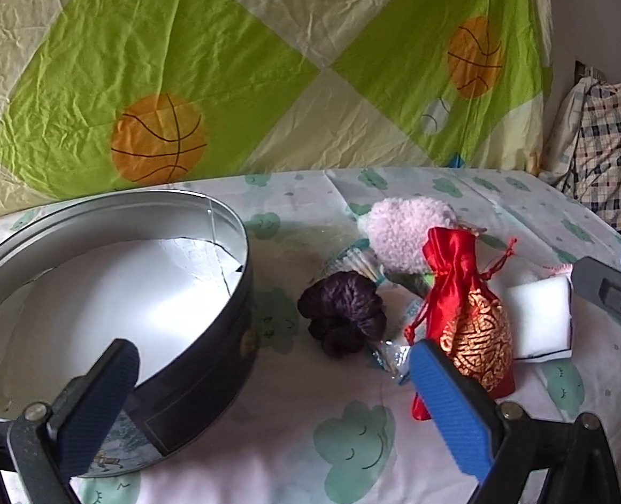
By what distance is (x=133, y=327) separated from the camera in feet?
0.750

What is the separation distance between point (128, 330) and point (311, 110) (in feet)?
1.314

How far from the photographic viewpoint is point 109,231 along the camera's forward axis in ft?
1.029

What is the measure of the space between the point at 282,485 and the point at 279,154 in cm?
45.8

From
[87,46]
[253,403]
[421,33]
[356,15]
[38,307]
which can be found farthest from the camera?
[421,33]

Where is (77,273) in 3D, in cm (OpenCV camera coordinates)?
(-24.0, 2.3, 27.7)

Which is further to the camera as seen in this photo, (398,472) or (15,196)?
(15,196)

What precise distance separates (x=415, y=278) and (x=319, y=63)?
0.336 metres

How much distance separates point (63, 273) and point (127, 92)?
25.9 centimetres

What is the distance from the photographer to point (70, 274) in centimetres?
27.3

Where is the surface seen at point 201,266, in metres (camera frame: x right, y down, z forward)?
(-0.102, 0.014, 0.295)

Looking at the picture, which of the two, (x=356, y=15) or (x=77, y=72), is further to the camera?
(x=356, y=15)

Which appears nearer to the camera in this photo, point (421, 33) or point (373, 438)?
point (373, 438)

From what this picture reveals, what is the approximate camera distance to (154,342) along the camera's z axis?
218mm

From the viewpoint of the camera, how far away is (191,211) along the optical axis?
30.5cm

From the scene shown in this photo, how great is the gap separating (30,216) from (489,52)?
87.4 centimetres

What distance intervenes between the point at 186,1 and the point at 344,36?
0.740ft

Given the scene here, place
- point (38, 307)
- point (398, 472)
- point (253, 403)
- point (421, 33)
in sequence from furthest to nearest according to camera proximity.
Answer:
point (421, 33) > point (38, 307) > point (253, 403) > point (398, 472)

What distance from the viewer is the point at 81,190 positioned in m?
0.425

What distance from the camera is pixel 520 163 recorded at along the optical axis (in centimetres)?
58.6

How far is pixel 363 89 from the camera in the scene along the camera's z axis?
47.1 cm

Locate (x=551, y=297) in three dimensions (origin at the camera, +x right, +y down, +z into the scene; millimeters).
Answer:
(174, 32, 186)

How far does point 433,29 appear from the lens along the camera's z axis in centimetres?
43.0
